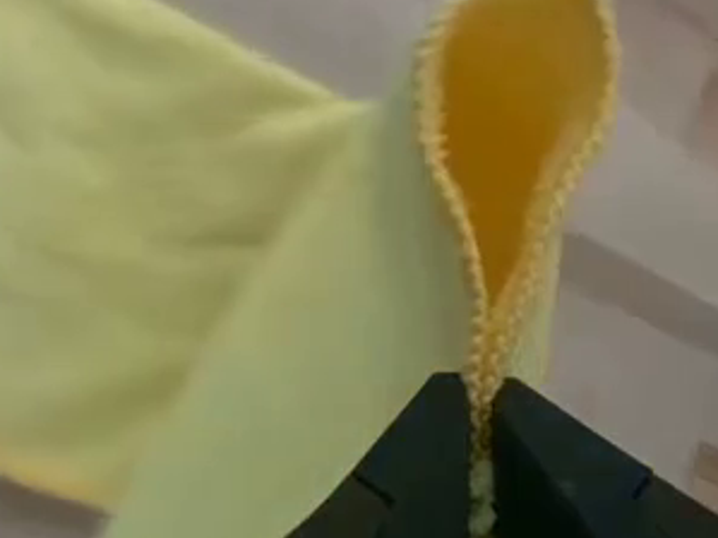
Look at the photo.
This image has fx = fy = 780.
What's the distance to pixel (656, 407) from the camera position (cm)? About 26.1 centimeters.
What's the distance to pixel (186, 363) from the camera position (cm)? About 24.1 centimeters.
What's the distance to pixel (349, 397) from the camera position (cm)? About 20.7 centimeters.
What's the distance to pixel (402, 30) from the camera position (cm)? About 25.0 centimeters.
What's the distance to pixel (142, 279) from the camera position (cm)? About 24.0 centimeters.
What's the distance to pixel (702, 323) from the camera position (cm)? About 26.3 centimeters.
